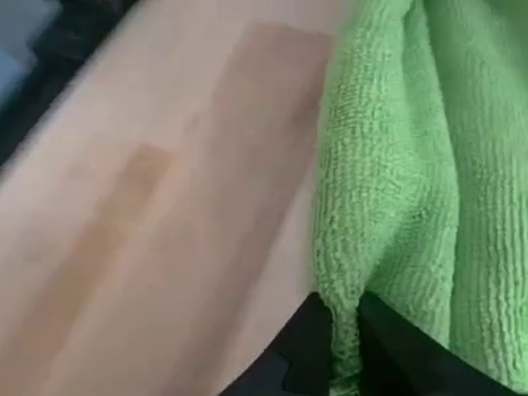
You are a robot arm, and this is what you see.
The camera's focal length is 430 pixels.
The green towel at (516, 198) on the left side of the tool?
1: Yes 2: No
2
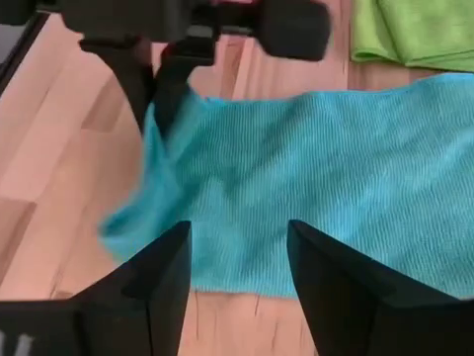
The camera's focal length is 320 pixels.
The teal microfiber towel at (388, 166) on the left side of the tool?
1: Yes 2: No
2
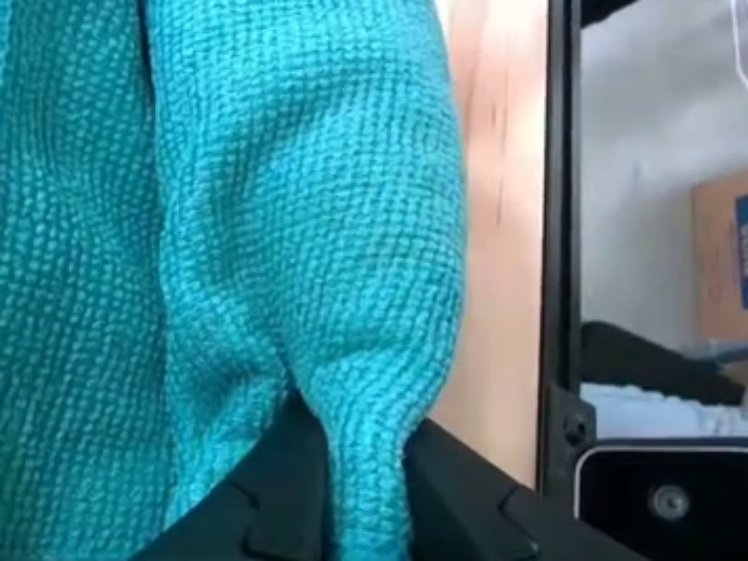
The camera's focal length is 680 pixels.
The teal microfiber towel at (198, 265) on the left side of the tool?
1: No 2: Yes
2
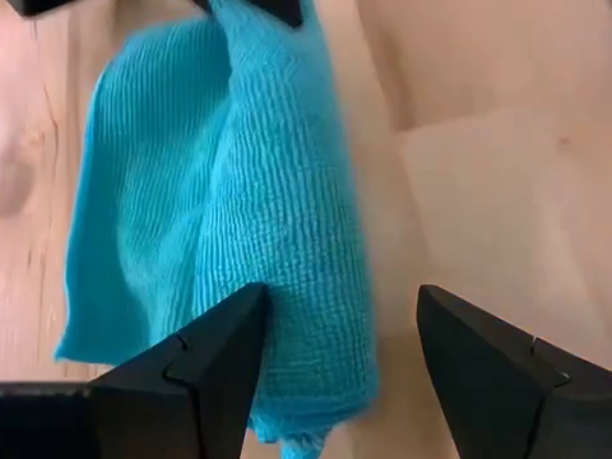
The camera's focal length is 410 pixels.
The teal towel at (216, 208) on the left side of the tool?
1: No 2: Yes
2
